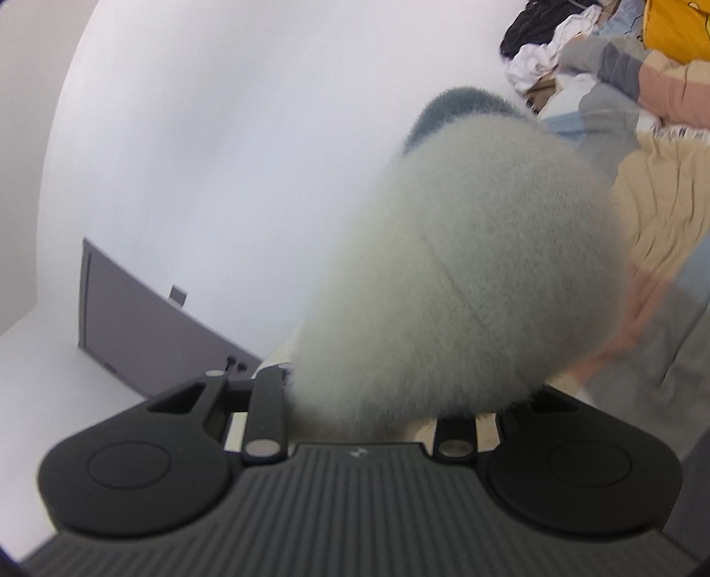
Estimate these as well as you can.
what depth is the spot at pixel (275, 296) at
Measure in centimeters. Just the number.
143.1
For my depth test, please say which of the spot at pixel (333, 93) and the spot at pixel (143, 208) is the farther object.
spot at pixel (143, 208)
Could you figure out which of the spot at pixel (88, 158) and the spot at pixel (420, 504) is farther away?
spot at pixel (88, 158)
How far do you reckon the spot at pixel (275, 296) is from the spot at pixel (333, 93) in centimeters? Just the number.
88.5
